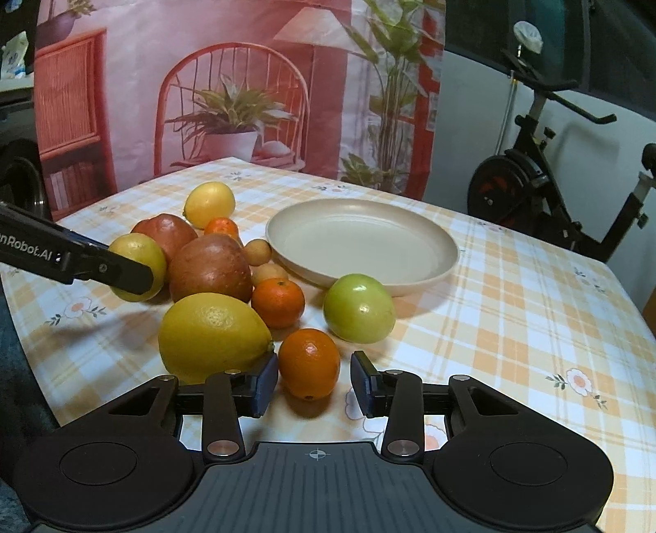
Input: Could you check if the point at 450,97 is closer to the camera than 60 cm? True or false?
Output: False.
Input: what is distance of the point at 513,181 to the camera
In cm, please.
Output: 105.5 cm.
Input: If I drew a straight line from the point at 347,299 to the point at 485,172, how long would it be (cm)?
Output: 142.4 cm.
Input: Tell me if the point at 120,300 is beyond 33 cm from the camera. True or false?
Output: False.
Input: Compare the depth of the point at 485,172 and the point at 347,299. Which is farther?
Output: The point at 485,172.
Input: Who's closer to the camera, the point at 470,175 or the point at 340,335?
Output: The point at 340,335.
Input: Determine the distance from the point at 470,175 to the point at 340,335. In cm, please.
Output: 160.7 cm.
